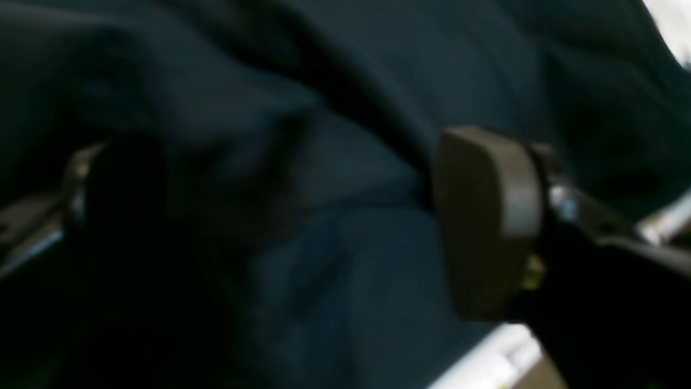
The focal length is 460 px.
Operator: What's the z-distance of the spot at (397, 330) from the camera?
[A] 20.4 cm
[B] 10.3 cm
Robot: A
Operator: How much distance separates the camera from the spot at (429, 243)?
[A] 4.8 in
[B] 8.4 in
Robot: B
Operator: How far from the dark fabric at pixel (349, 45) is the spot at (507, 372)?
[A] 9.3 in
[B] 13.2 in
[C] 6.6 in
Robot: C
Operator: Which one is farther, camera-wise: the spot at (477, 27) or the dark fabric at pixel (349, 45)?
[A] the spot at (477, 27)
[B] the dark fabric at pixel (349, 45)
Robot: A
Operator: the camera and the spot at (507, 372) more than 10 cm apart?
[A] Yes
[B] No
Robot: A
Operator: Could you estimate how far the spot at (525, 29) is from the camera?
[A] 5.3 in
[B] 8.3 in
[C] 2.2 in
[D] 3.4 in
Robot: B
